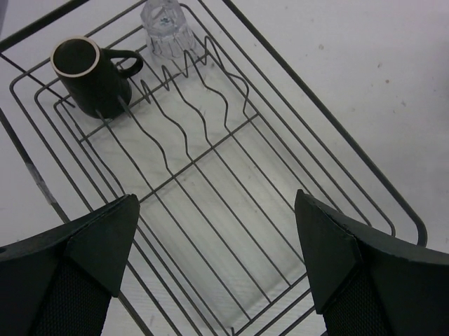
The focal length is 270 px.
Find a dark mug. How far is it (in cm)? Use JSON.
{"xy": [83, 66], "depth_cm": 27.9}
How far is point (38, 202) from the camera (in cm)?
34.7
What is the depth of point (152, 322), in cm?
32.4
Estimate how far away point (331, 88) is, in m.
0.387
